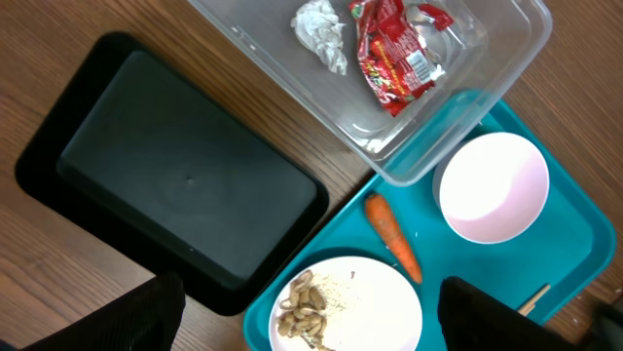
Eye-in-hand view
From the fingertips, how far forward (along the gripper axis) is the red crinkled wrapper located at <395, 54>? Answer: 0.273 meters along the approach axis.
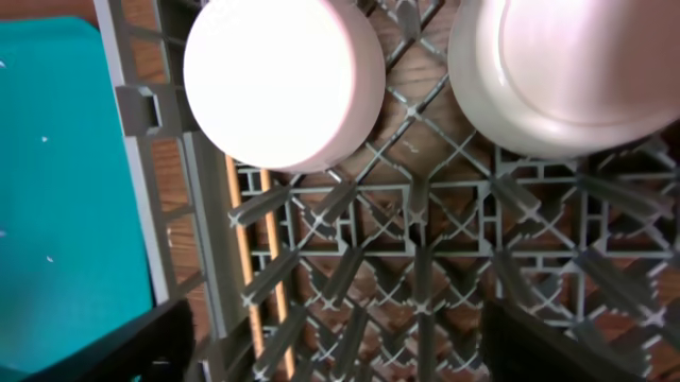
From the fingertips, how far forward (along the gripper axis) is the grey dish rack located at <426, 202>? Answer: 0.151 meters along the approach axis.
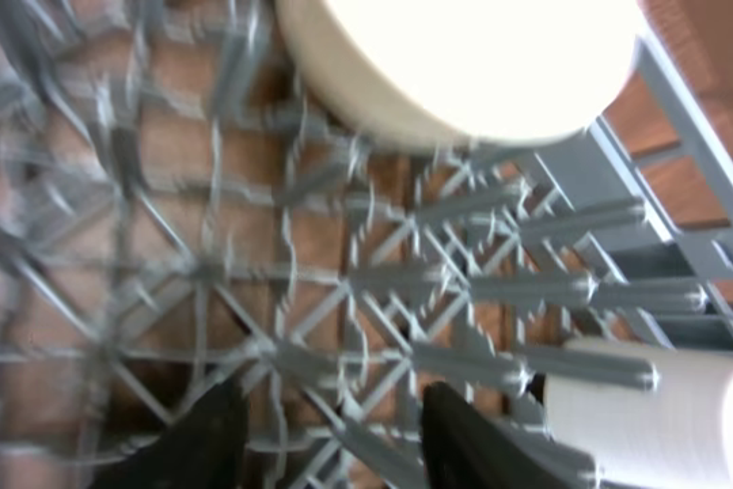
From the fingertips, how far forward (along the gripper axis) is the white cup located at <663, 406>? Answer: 0.080 meters along the approach axis.
